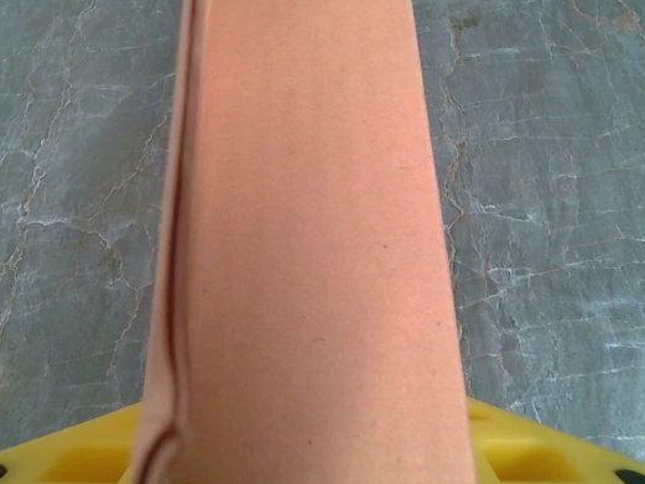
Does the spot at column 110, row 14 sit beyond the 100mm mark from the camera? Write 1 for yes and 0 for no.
1
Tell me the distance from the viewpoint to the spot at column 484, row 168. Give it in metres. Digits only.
0.185
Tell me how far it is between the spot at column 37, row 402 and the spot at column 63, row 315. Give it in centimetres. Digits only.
3.1
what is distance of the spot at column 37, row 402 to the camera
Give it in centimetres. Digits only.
16.2
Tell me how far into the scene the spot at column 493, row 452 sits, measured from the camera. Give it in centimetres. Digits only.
7.2
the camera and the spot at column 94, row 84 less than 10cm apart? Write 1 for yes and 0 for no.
0
